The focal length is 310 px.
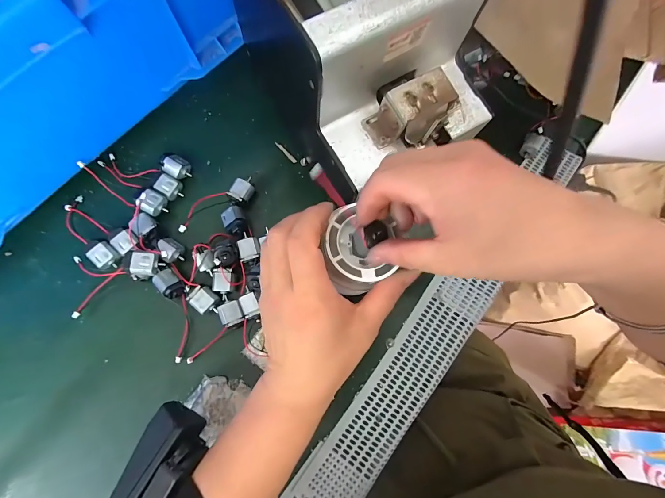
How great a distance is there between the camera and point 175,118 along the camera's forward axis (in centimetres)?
30.3

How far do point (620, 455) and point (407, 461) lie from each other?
73.5cm

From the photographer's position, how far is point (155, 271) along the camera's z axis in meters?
0.26

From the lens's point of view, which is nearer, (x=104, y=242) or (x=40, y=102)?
(x=40, y=102)

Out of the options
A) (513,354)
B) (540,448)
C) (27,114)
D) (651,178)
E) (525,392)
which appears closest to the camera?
(27,114)

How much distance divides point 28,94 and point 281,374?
0.25 meters

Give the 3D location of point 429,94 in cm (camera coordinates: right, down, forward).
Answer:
(6.5, -10.2, 20.9)

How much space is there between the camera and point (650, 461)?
2.166 feet

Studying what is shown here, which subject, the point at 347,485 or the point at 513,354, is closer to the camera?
the point at 347,485

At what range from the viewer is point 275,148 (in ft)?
1.01

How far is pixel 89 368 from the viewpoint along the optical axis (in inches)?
10.46

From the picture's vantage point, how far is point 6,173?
232 mm

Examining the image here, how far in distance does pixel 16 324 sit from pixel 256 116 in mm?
275

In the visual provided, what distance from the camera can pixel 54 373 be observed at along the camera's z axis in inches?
10.36

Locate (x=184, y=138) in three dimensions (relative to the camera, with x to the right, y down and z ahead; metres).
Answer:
(-0.142, -0.107, 0.303)

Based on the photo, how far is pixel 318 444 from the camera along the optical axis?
25.9 cm

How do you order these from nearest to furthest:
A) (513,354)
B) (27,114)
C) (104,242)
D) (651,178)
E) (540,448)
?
(27,114), (104,242), (540,448), (651,178), (513,354)

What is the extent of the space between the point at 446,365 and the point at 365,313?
12.0 cm

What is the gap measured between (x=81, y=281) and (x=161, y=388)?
4.61 inches

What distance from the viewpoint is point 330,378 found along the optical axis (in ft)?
0.64

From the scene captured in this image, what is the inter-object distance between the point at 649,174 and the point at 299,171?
2.709 feet

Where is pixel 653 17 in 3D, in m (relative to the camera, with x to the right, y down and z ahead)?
(0.354, -0.256, 0.347)

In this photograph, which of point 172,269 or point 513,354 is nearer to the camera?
point 172,269
